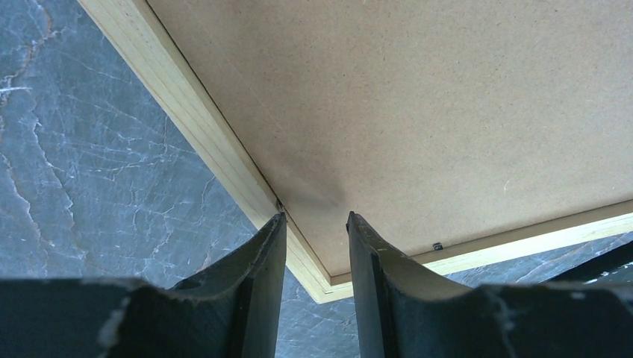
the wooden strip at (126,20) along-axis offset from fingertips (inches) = 0.8
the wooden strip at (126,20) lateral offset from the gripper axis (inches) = 2.3 left
